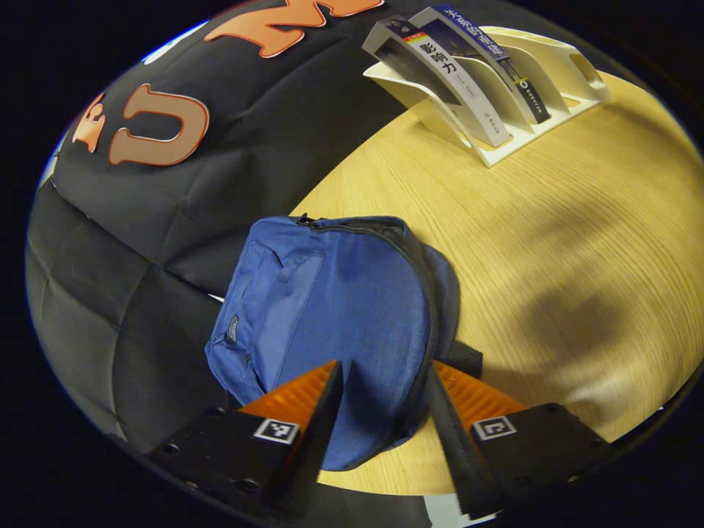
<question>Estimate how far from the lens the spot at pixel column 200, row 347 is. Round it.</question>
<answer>About 0.59 m</answer>
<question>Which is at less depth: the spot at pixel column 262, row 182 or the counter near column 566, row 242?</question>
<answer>The counter near column 566, row 242</answer>
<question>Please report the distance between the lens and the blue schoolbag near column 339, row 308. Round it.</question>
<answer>About 0.19 m</answer>
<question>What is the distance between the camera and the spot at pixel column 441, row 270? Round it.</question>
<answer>About 0.19 m</answer>
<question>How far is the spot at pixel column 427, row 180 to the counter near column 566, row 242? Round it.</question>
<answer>About 0.23 m</answer>
